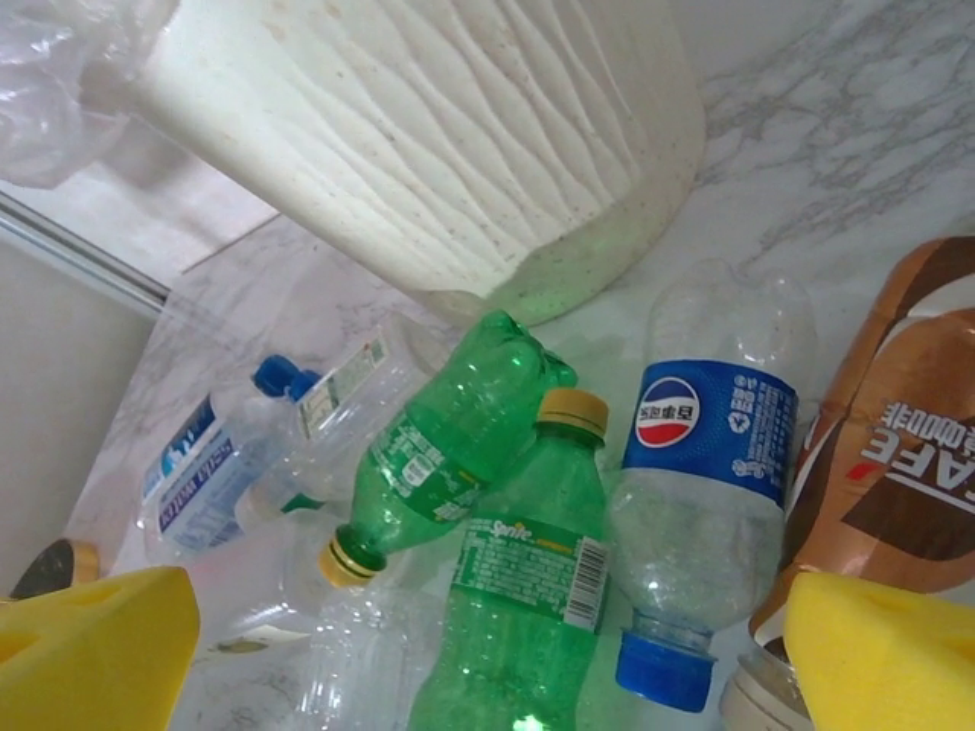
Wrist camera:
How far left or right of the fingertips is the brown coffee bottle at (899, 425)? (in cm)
11.2 right
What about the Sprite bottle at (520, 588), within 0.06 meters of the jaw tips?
No.
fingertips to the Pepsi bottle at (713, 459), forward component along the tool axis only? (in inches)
3.8
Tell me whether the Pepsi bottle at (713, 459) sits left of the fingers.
No.
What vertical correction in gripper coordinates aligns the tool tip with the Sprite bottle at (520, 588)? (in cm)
8.8 down
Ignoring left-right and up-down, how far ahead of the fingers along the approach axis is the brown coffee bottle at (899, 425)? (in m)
0.074
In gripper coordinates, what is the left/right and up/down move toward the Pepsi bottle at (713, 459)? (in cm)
7.2 right; 3.6 down
